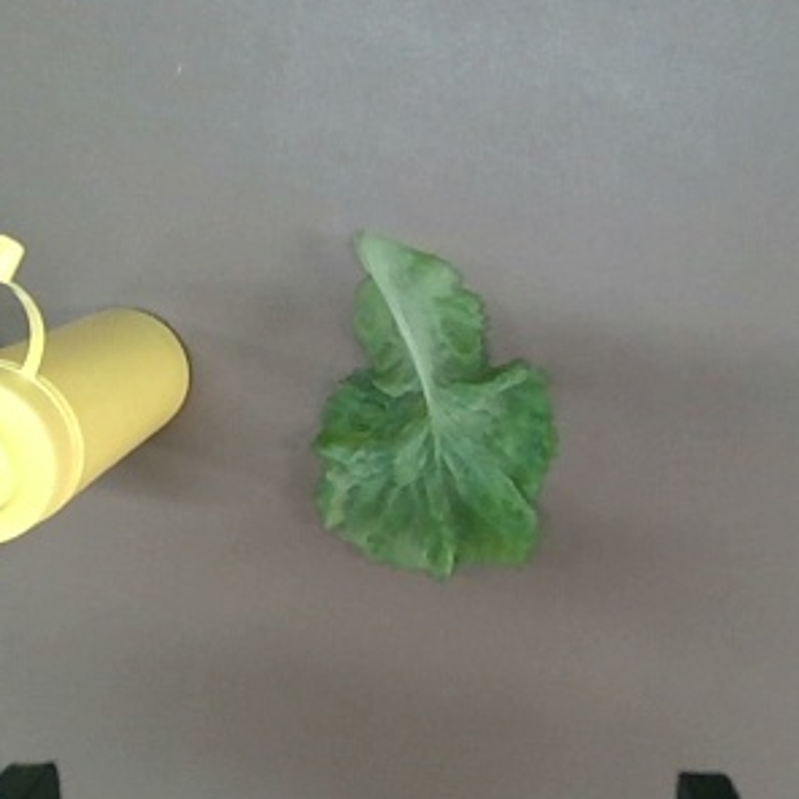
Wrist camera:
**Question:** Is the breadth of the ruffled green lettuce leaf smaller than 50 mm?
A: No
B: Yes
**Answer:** A

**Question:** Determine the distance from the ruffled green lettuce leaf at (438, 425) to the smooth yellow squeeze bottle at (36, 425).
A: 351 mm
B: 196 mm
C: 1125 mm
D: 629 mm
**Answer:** B

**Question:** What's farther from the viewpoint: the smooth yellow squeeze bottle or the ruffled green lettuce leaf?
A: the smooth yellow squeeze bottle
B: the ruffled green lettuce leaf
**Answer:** B

